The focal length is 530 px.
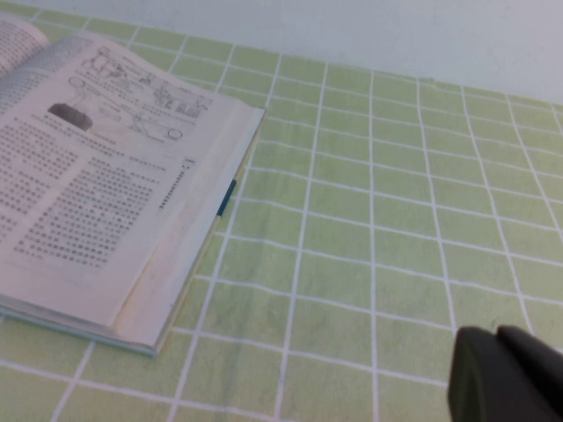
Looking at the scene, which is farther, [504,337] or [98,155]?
[98,155]

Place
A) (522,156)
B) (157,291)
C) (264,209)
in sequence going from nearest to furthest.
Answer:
(157,291) → (264,209) → (522,156)

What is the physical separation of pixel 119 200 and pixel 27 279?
0.253 ft

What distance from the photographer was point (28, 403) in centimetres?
23.4

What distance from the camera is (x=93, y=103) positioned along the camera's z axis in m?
0.389

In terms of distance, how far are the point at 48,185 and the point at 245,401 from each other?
17.4 cm

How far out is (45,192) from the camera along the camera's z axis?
314 mm

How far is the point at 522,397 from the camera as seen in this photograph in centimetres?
8.7

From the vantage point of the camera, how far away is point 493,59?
0.543 metres

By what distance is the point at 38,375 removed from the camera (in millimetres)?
245

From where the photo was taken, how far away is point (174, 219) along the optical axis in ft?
1.090

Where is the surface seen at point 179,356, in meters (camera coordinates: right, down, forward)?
(-0.049, 0.066, 0.265)

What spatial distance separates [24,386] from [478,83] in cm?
50.6

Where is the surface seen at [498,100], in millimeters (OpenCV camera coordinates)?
(224, -125, 551)

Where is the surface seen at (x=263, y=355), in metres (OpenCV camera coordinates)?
(-0.008, 0.068, 0.273)

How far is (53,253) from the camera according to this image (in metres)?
0.286

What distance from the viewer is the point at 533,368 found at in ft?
0.315

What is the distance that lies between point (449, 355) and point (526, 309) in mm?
73

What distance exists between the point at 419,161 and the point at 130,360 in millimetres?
288

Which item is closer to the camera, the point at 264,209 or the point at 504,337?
the point at 504,337

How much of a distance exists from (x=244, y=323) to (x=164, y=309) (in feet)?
0.142

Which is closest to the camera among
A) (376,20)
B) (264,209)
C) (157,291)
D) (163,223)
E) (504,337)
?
(504,337)
